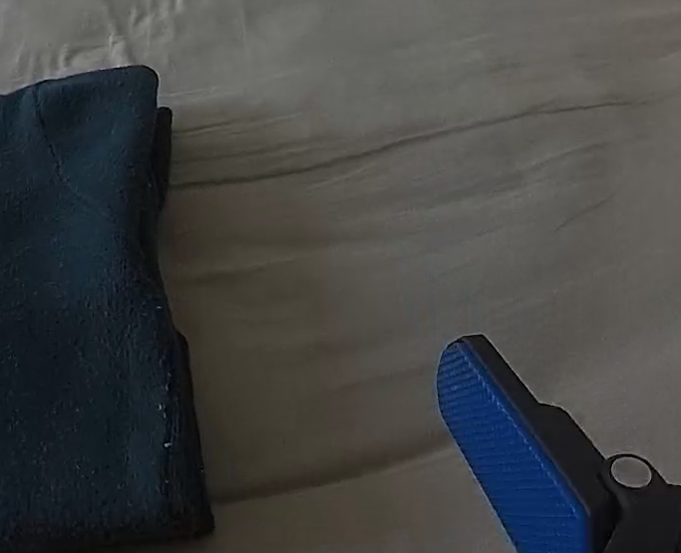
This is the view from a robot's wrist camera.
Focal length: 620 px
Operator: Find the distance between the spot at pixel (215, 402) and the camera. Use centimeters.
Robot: About 26.6 cm
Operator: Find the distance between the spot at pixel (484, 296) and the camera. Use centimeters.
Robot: About 31.4 cm
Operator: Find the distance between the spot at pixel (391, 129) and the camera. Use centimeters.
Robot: About 38.1 cm
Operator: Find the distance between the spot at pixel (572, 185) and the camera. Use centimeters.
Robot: About 36.9 cm
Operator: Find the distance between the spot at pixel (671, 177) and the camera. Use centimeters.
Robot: About 38.3 cm
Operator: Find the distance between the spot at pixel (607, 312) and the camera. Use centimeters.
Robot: About 31.6 cm
